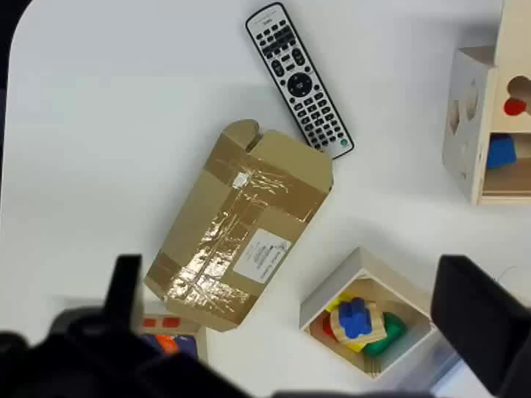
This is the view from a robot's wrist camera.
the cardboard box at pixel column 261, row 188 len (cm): 28.7
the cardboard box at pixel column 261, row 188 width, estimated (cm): 15.3
